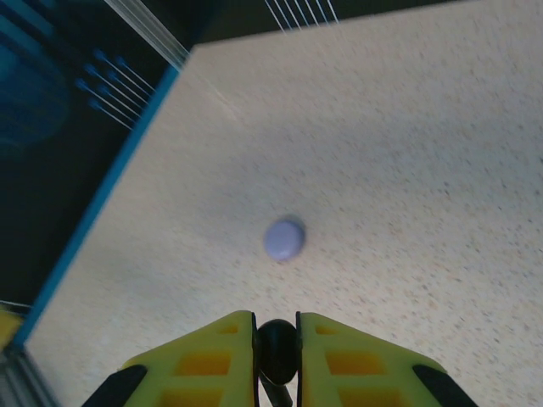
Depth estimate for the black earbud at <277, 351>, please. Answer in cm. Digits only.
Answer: 9.0
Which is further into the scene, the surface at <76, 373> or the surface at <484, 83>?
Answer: surface at <76, 373>
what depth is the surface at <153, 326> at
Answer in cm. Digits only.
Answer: 45.9
